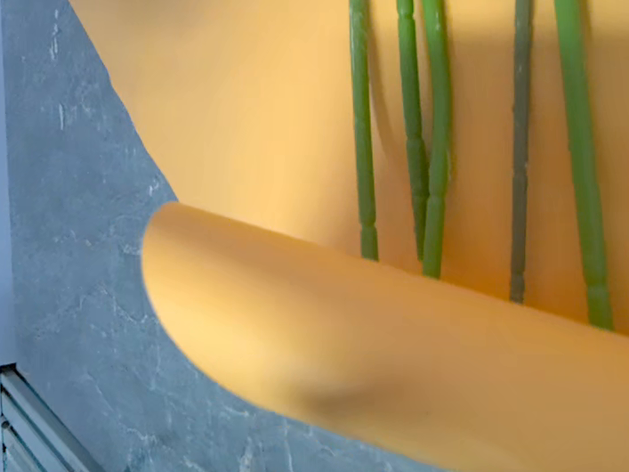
Camera-wise, the point at x=117, y=19 or the point at x=518, y=208, which is closer?
Answer: point at x=518, y=208
How much depth separates the point at x=191, y=104 from the point at x=58, y=375 in centimetres? A rough figure will do. Digits only.
Answer: 23
What distance is the point at x=91, y=195 from the camera at in centimetres? A rough figure will do. Digits only.
Answer: 45
How far back from the lens is the point at x=150, y=311 in centimetres? A rough figure will do. Digits only.
Answer: 38
Are the camera and the point at x=255, y=76 separated by more than 50 cm?
Answer: No.
